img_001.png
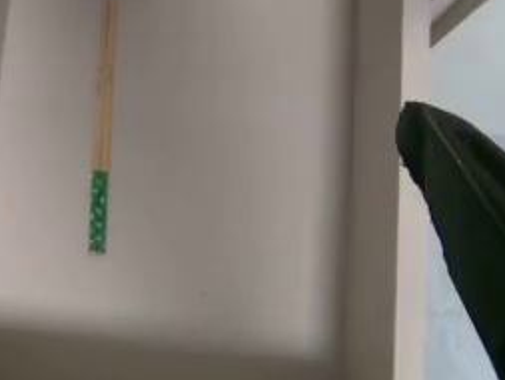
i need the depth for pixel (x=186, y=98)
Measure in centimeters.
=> 59.1
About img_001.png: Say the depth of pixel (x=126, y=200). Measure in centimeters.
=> 57.6
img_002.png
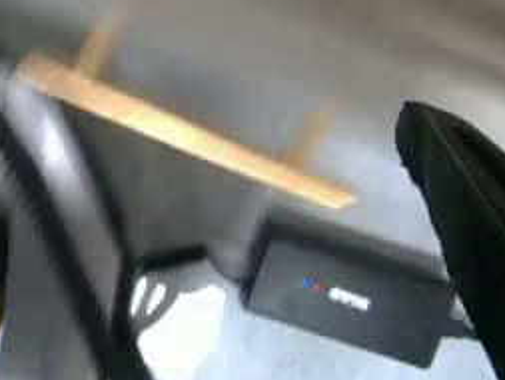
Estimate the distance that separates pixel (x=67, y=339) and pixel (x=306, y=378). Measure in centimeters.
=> 31.5
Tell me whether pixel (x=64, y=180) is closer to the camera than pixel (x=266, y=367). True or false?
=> true
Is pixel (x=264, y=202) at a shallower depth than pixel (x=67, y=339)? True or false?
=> false
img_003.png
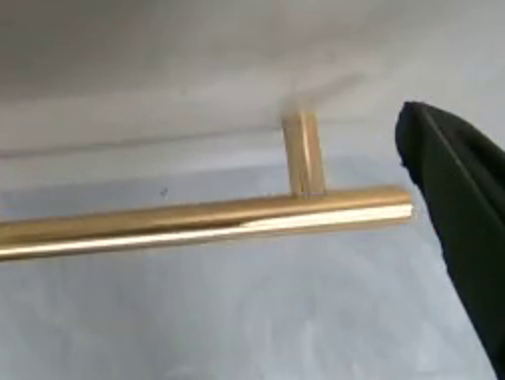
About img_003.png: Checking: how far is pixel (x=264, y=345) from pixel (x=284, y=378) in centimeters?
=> 3.6
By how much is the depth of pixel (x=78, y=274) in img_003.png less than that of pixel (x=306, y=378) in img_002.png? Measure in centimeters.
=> 9.3
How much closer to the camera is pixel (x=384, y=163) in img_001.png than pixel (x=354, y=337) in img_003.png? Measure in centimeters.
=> 13.8
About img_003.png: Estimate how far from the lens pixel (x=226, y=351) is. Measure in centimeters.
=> 63.2
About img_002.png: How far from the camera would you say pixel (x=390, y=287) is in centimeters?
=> 68.0
